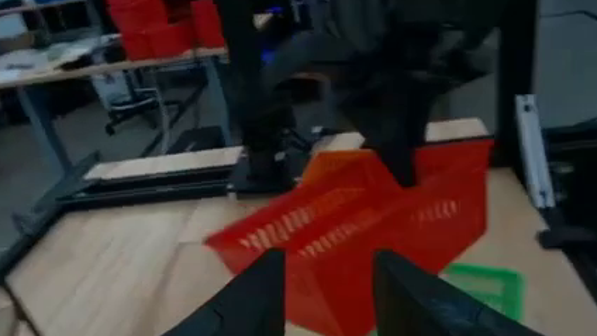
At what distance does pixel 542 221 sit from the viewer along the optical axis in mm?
554

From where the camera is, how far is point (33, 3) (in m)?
4.15

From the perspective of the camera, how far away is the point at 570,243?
49.9 centimetres

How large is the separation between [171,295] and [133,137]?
326.4 cm

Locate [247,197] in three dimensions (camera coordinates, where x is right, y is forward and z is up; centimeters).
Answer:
(-8.1, 71.6, -4.7)

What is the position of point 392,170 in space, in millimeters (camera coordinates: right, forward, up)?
(67, 326, -2)

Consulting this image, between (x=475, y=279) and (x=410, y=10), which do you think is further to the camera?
(x=475, y=279)

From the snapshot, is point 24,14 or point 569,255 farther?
point 24,14

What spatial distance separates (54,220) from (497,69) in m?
0.73

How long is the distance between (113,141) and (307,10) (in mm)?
2006

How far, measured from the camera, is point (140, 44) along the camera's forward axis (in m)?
2.17

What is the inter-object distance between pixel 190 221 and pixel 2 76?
7.579 feet

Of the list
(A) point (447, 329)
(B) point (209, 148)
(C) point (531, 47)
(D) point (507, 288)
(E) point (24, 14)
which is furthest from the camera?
(E) point (24, 14)

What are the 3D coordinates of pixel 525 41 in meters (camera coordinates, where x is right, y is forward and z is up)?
(0.290, 0.591, 0.161)

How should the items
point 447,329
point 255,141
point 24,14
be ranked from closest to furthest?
point 447,329
point 255,141
point 24,14

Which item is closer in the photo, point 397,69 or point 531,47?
point 397,69

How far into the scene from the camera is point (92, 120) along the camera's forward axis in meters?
4.13

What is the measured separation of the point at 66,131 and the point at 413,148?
4221 mm

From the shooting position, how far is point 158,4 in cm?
220.0

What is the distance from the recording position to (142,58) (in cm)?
219.8

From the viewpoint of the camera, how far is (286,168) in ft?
2.38

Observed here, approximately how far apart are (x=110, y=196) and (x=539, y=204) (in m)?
0.67

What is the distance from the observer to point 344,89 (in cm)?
31.9
